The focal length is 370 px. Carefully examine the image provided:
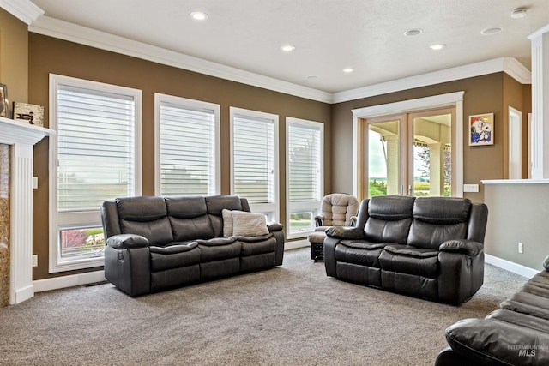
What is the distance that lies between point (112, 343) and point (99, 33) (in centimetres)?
357

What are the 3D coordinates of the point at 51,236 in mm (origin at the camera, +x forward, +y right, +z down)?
(4191, -2526, 601)

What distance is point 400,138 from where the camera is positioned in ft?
22.2

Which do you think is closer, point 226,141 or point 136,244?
point 136,244

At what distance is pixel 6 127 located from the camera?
11.1ft

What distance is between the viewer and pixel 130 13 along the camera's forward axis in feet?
13.0

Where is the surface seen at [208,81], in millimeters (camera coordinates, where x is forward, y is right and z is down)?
(5676, -1018, -1550)

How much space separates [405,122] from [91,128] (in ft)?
16.7

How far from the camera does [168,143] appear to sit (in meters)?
5.23

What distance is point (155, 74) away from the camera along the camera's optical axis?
507 cm

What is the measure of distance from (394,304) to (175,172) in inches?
133

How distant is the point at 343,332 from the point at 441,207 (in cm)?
214

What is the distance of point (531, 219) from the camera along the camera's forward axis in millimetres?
4676

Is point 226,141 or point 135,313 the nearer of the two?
point 135,313

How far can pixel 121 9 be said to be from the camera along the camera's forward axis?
386 centimetres

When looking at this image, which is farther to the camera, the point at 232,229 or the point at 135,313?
the point at 232,229

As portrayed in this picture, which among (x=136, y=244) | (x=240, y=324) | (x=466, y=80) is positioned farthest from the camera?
(x=466, y=80)

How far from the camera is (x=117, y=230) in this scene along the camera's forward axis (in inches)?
167

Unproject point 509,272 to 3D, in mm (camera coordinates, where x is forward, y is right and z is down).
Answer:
(4953, 3146, 1192)

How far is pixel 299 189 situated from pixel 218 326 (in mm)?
4327

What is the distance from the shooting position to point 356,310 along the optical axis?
3.45m

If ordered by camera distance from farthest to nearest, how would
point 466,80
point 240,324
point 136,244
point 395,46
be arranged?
point 466,80, point 395,46, point 136,244, point 240,324

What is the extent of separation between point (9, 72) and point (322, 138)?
531 centimetres
